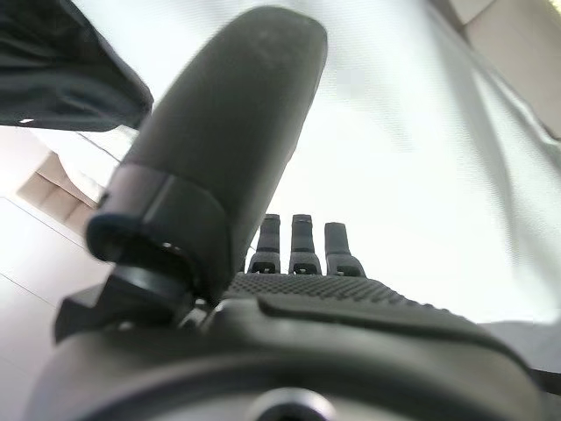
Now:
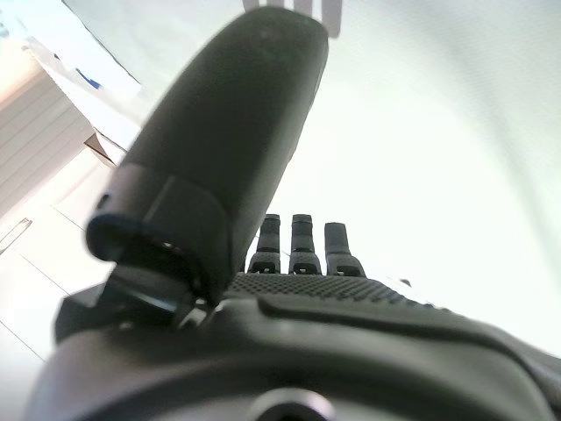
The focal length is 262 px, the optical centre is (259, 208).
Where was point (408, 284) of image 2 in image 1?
hidden
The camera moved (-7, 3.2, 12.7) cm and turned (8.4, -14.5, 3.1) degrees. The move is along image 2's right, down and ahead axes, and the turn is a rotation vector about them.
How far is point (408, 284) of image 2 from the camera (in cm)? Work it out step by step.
Match in image 1: hidden, so can't triangulate
Estimated depth ≈ 53.5 cm
